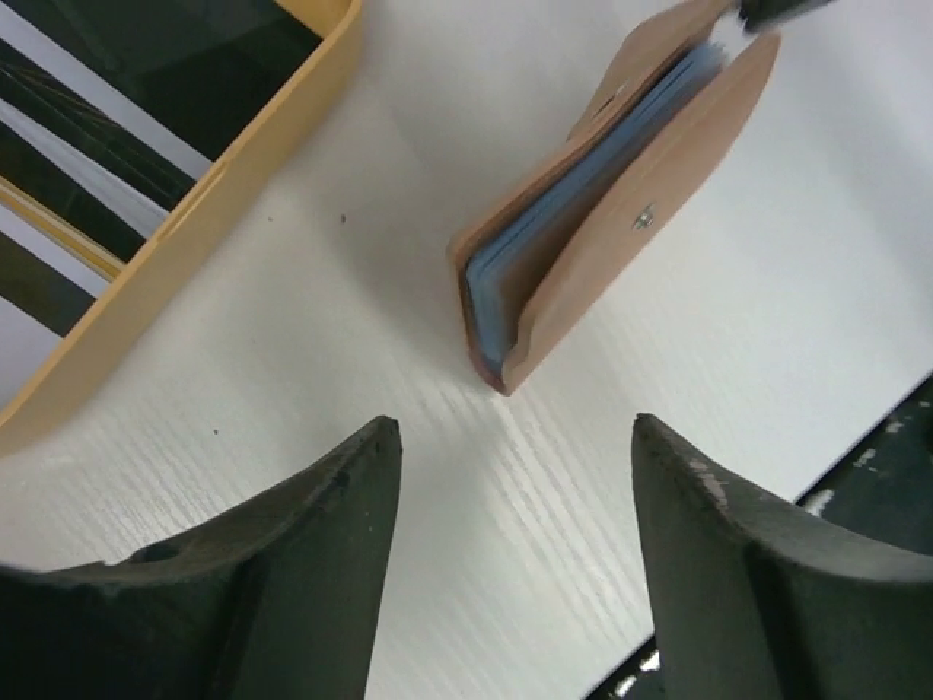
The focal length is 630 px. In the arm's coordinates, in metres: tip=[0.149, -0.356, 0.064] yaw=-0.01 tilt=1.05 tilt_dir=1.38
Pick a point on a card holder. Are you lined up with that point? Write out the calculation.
Card holder: at (561, 269)
Where the gripper would land if lowered straight down: (465, 434)
Error right in the picture ≈ 0.003 m
Error up in the picture ≈ 0.033 m
Picture right, in the arm's axes = (cos(yaw), sin(yaw)) = (cos(-0.01), sin(-0.01)) = (1.000, -0.010)
Picture up, in the arm's axes = (-sin(yaw), cos(yaw)) = (0.010, 1.000)
Move = error right * picture right + error up * picture up = 0.003 * (1.000, -0.010) + 0.033 * (0.010, 1.000) = (0.003, 0.033) m
Target = tip + move = (0.149, -0.356) + (0.003, 0.033) = (0.152, -0.323) m
Length of the move = sqrt(0.003^2 + 0.033^2) = 0.033 m
Lined up (within 0.02 m)? 0.033 >= 0.02, so no
